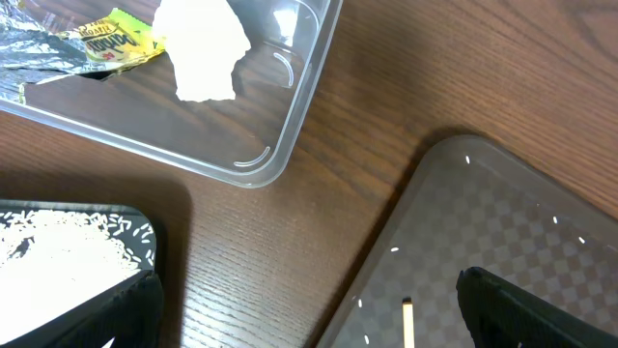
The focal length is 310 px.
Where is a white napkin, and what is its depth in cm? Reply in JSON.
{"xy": [196, 24], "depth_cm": 22.0}
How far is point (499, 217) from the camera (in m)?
0.270
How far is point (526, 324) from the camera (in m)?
0.067
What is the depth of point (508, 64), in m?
0.288
